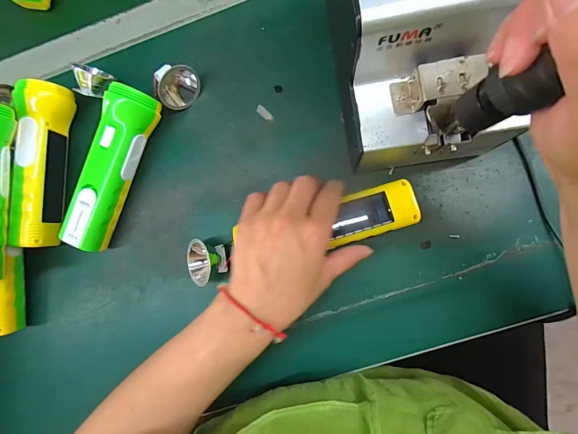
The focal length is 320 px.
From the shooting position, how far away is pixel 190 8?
36.1 cm

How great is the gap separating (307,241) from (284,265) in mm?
23

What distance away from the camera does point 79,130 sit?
365 millimetres

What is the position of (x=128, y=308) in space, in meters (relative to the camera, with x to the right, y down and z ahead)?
(-0.170, 0.097, 0.342)

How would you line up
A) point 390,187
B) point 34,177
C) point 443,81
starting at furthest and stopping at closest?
point 34,177 > point 390,187 > point 443,81

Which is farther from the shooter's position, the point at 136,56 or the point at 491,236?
the point at 136,56

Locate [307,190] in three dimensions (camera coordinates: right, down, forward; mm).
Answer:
(15, -21, 259)

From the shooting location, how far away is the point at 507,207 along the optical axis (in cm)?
30.7

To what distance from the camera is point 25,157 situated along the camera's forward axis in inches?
12.77

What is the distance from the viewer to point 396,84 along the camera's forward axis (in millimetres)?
247

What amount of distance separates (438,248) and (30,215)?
0.400 m

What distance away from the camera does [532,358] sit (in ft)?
1.393

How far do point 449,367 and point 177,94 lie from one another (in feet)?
1.613

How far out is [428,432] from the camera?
223 mm

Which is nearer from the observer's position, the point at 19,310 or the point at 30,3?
the point at 19,310

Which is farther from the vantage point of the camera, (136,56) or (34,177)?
(136,56)

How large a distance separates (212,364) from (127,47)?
356mm

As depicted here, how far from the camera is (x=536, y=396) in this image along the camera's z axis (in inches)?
16.48

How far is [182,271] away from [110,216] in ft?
0.302

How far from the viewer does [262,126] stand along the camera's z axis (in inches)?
13.50

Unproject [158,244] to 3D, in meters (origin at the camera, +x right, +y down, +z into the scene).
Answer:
(-0.138, 0.029, 0.341)

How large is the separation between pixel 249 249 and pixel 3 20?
56.2 cm

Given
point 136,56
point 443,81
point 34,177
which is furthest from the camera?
point 136,56
